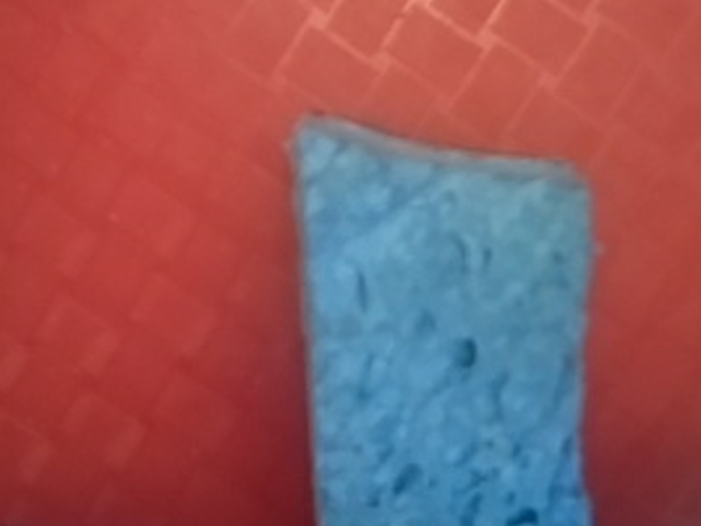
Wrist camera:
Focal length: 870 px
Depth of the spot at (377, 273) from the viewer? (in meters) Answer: About 0.077m.
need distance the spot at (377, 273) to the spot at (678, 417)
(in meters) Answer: About 0.041m.
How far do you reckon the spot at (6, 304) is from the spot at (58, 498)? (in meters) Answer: About 0.023m.
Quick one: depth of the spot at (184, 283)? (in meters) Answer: About 0.098m.
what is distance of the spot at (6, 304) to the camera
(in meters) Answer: About 0.100m.
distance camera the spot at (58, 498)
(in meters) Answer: About 0.102m.
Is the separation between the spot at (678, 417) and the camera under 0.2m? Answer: Yes.
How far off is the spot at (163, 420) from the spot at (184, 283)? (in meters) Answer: About 0.016m.
